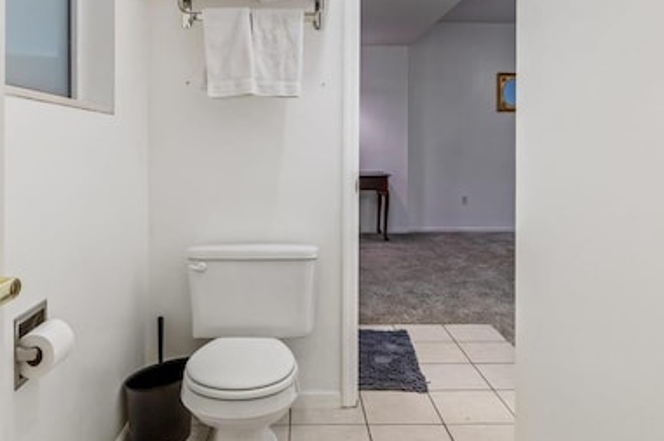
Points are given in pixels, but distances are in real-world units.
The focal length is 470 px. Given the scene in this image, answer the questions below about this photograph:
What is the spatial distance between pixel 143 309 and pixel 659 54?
187cm

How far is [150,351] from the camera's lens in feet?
6.58

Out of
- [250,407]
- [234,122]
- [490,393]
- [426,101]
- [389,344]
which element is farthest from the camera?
[426,101]

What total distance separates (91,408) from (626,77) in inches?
64.0

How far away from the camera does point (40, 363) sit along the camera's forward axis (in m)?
1.08

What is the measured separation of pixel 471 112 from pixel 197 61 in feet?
14.8

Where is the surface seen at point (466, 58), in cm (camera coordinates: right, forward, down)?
(161, 560, -198)

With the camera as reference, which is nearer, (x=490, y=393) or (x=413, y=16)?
(x=490, y=393)

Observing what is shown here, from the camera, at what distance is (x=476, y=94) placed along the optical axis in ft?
18.7

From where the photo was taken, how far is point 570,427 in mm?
911

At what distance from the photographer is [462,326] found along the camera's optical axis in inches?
121

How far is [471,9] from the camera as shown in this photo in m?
4.85

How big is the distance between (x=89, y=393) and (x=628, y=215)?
149 cm

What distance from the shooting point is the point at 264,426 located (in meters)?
1.53

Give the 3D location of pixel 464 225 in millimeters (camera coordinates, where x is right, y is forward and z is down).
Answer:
(1608, 5961, 25)

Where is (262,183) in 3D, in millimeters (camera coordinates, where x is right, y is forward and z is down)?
(-300, 1979, -164)

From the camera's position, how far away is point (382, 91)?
560 cm

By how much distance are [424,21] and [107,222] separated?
4023 mm

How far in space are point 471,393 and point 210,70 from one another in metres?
1.82

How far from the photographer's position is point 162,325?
2002 mm

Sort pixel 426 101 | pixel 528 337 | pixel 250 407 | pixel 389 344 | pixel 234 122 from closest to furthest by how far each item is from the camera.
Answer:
pixel 528 337 → pixel 250 407 → pixel 234 122 → pixel 389 344 → pixel 426 101

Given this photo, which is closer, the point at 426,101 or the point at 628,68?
the point at 628,68

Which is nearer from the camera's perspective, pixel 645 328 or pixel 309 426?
pixel 645 328
